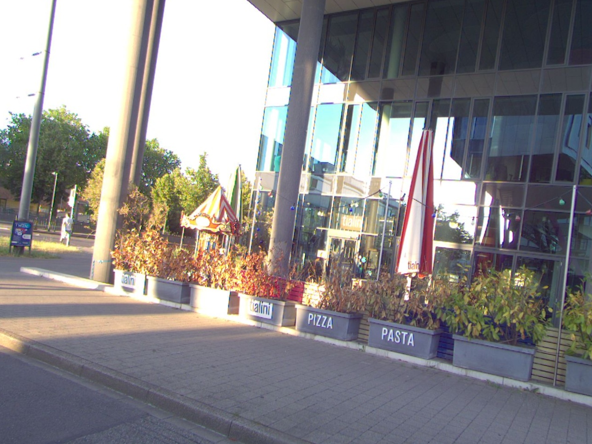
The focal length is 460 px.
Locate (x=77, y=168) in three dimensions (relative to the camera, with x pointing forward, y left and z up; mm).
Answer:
(66497, 30207, 7093)

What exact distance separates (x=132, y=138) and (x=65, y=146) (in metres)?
62.4

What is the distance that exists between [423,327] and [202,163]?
2759 centimetres

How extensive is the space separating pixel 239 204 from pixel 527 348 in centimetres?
1126

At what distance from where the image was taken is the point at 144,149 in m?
14.3

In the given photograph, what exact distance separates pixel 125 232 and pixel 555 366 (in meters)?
10.2

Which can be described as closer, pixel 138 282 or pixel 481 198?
pixel 138 282

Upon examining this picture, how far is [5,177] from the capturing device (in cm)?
6662

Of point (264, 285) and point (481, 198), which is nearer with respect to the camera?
point (264, 285)

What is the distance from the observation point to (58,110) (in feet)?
234

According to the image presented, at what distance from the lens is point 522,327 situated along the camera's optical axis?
5.68 metres

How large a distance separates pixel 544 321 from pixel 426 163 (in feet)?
18.4

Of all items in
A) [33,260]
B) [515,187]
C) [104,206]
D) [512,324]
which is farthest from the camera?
[33,260]

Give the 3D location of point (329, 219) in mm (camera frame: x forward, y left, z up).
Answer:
(21069, -1559, 113)

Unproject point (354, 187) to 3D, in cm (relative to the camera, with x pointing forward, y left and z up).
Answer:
(1700, -218, 122)

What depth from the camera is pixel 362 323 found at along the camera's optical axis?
7365 mm

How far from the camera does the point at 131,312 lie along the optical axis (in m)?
8.11

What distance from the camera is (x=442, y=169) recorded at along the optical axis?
15.3m

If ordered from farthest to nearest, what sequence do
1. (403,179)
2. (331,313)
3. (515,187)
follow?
(403,179) > (515,187) > (331,313)

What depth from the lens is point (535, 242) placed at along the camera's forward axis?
13391 millimetres

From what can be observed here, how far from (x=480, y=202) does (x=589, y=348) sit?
31.8 feet

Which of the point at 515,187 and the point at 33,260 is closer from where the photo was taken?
the point at 515,187

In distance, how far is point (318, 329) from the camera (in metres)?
7.23
